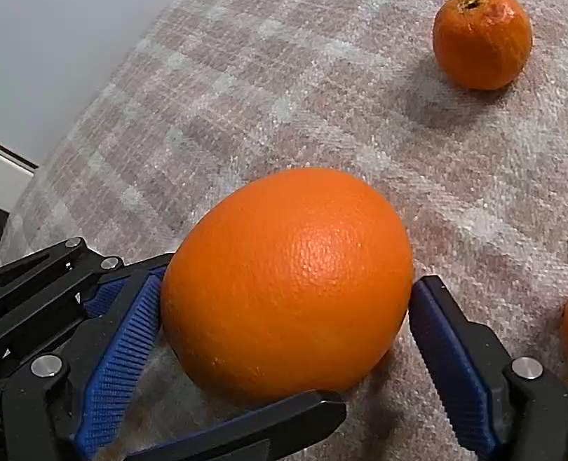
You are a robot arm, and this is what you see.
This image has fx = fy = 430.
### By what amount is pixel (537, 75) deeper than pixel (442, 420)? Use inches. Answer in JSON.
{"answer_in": 0.8}

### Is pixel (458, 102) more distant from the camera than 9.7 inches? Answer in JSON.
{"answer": false}

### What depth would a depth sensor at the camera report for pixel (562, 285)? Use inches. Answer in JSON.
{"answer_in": 4.6}

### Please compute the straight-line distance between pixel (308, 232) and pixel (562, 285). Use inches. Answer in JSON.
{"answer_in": 3.4}

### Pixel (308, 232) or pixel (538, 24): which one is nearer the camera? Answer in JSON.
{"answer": "pixel (308, 232)"}

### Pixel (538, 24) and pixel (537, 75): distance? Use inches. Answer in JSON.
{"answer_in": 1.0}

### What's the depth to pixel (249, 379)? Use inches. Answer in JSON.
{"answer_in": 3.9}

